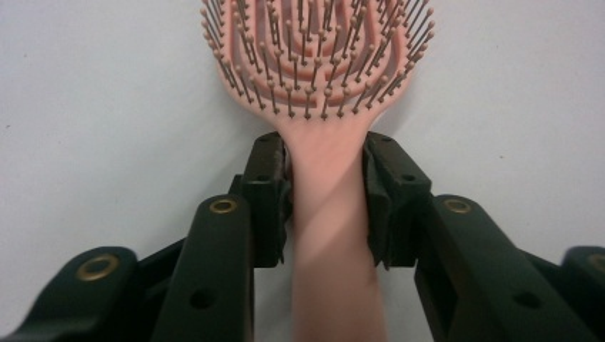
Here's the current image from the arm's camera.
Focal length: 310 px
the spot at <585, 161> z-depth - 11.1 cm.
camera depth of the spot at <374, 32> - 9.7 cm.
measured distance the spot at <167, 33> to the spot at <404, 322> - 13.7 cm.
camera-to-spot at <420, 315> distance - 10.0 cm.
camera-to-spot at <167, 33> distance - 12.2 cm.
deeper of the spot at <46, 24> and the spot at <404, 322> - The spot at <46, 24>.
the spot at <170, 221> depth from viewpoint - 10.7 cm.
